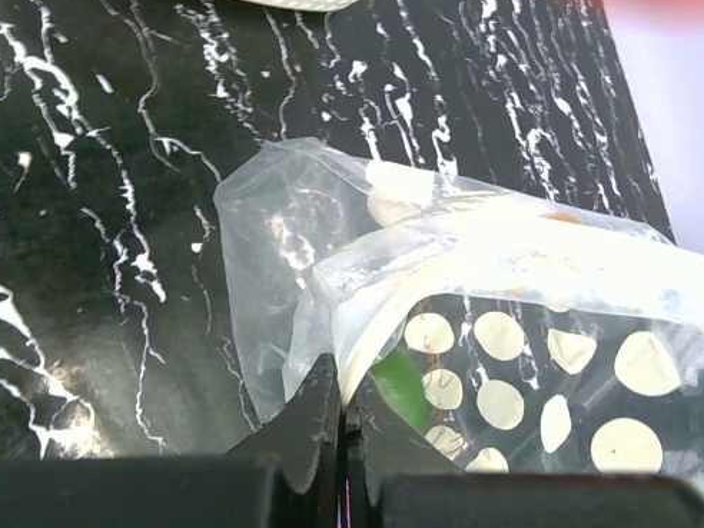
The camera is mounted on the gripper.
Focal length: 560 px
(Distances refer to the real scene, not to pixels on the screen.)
d(the spot at pixel (585, 189), the spot at pixel (564, 136)): 6.0 cm
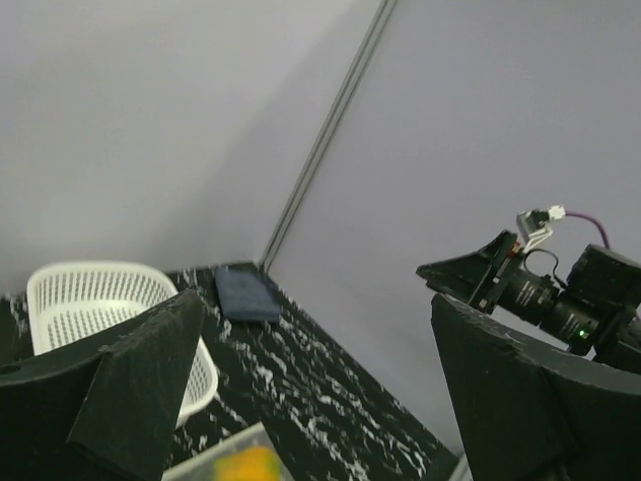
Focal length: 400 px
d(the spot at pixel (57, 445), the spot at pixel (135, 308)): 80.6 cm
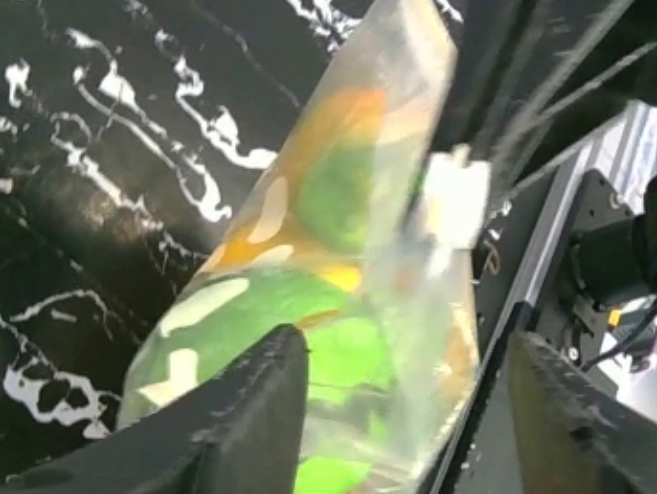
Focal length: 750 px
d(the spot at pixel (525, 90), the spot at pixel (198, 447)): 10.3 cm
